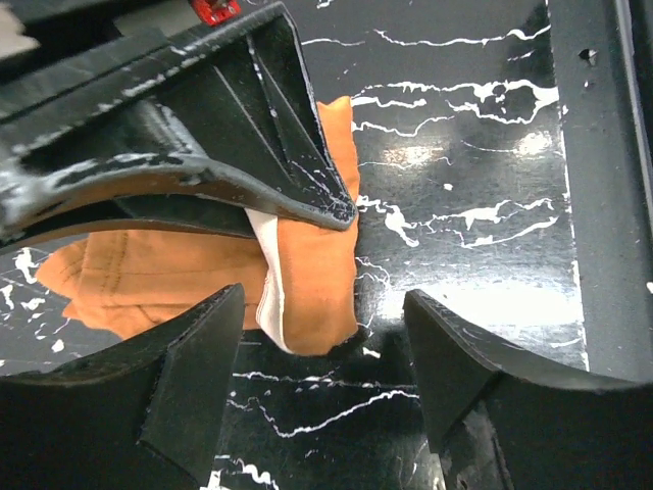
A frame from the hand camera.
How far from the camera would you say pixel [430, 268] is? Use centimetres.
18.4
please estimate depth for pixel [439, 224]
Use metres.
0.188
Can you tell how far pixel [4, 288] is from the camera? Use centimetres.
22.4
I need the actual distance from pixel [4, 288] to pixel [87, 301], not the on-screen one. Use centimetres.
8.3
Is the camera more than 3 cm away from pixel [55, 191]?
Yes
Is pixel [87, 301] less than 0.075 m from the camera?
No
